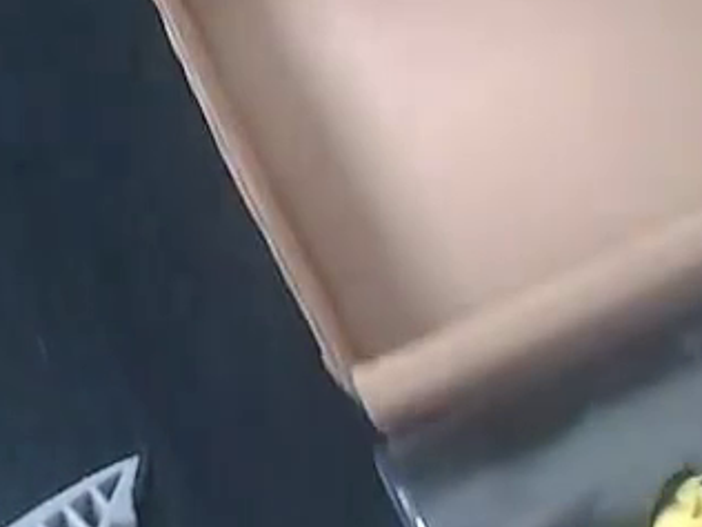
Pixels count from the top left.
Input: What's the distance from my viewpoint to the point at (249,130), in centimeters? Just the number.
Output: 21.8
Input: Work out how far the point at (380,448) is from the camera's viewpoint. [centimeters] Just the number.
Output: 20.1
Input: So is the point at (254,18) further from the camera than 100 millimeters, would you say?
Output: yes
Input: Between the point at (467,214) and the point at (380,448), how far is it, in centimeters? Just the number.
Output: 5.0
